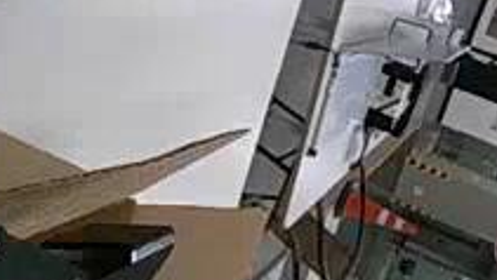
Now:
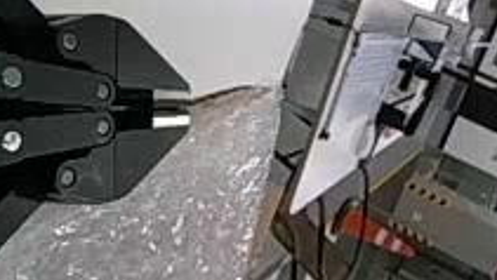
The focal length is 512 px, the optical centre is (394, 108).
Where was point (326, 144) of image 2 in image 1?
[314, 161]
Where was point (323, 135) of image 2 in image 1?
[311, 152]
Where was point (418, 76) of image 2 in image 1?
[402, 80]
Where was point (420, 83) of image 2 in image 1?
[405, 87]
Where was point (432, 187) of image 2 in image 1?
[432, 161]
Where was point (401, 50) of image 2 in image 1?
[383, 59]
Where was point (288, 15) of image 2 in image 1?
[257, 85]
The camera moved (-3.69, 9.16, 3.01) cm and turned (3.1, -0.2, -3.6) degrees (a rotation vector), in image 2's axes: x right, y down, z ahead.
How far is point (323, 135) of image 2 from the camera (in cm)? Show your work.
Match in image 1: (311, 152)
Lens distortion: small
Without the rotation = (311, 152) rotated by (-3.1, 0.2, 3.6) degrees = (309, 175)
Shift in y = 175 - 135 = 40 px
Pixels from centre = 175 - 108 = 67 px
Depth = (focal length * move down - pixels from centre * move ahead) / shift = (512 * 9.16 - 67 * 3.01) / 40 = (4689.92 - 201.67) / 40 = 4488.25 / 40 = 112.2 cm
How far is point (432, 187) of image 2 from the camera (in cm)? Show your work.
Match in image 1: (432, 161)
Lens distortion: small
Without the rotation = (432, 161) rotated by (-3.1, 0.2, 3.6) degrees = (430, 192)
Shift in y = 192 - 187 = 5 px, too small to triangulate
Depth ≈ 844.7 cm
